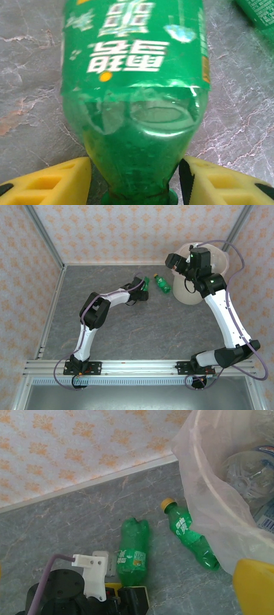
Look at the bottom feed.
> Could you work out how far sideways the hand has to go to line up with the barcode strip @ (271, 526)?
right by 18 cm
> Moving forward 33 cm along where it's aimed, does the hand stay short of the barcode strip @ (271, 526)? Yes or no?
no
